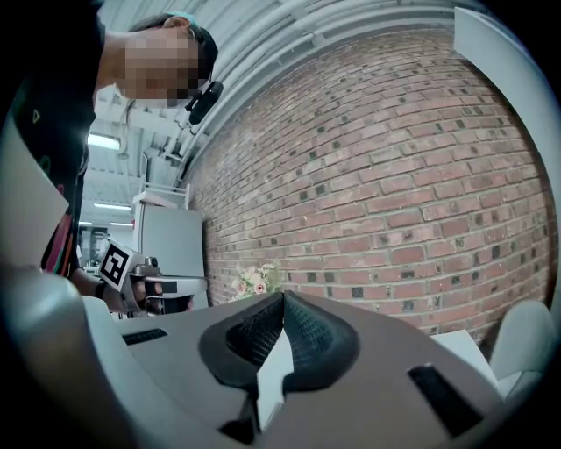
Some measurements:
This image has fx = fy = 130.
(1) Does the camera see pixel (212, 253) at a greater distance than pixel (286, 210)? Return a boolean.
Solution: True
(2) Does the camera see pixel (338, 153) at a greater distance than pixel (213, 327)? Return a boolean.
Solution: True
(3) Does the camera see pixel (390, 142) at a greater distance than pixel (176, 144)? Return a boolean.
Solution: False
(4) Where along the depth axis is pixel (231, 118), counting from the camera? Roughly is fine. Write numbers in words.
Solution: One thousand two hundred thirty-eight millimetres.
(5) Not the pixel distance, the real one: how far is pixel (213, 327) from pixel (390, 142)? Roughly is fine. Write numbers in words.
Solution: Six hundred sixty-nine millimetres.
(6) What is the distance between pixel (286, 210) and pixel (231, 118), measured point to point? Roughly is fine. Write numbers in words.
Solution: One thousand four hundred twenty-one millimetres.
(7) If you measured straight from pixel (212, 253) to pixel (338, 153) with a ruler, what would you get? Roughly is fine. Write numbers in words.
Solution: One thousand two hundred twenty-four millimetres.
